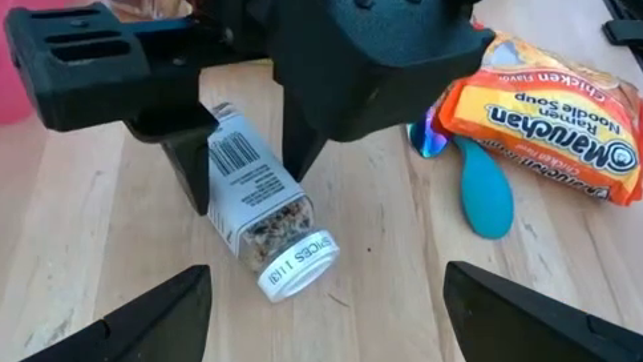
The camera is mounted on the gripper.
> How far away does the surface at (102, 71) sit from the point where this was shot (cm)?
12.2 centimetres, roughly.
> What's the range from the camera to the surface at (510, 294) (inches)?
Depth: 3.4 inches.
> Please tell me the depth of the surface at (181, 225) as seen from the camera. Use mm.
It's roughly 245 millimetres from the lens.
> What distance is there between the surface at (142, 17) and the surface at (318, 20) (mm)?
Estimated: 256 millimetres.
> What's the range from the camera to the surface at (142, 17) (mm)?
I'd estimate 322 millimetres.
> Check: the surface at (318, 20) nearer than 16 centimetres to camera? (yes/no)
yes
